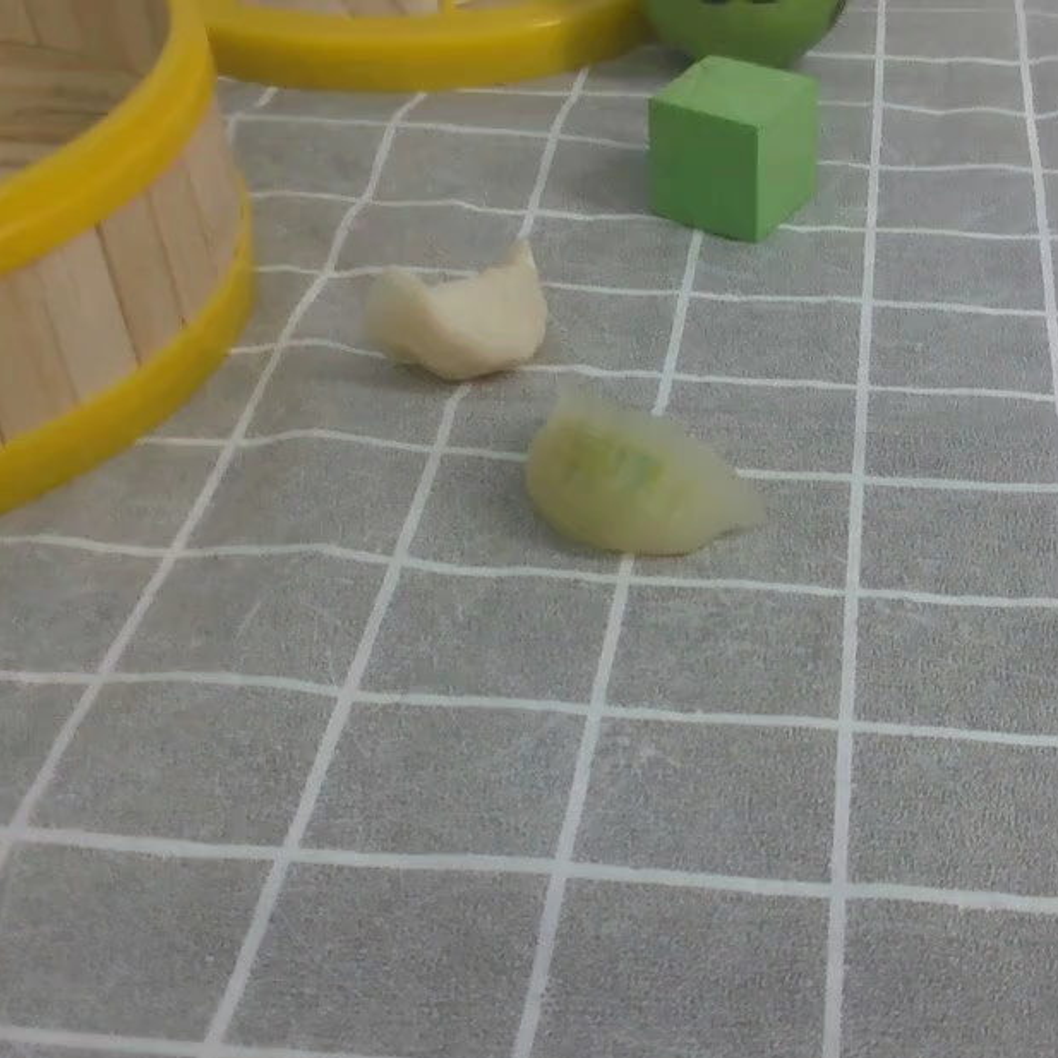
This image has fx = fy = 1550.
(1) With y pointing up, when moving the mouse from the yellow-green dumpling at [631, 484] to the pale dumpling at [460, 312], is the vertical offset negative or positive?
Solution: positive
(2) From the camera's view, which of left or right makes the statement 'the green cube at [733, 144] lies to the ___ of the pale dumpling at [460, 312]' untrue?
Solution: left
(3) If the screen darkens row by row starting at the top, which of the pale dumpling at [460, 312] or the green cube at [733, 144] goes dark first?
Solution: the green cube
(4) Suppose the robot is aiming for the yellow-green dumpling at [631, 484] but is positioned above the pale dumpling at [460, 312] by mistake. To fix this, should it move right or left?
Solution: right
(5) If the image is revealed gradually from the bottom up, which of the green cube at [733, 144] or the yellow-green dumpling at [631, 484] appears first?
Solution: the yellow-green dumpling
